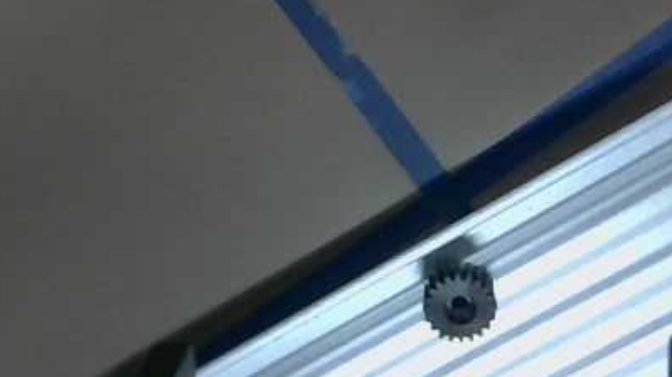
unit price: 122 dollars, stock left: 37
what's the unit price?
122 dollars

Side of the point at (635, 246) with respect to the end effector: left or right?
Right.

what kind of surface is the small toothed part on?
a ribbed, silvery metal surface

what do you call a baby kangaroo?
a joey

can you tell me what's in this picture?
a small dark gear sits on a shiny ribbed metal surface, next to a plain brownish-grey area marked with strips of blue tape.

Along the direction of approach, how far does the point at (635, 246) lie ahead of the tips? In cm, please. Round it. Don't use digits.
Eight centimetres.

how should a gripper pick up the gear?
grip it gently on opposite sides

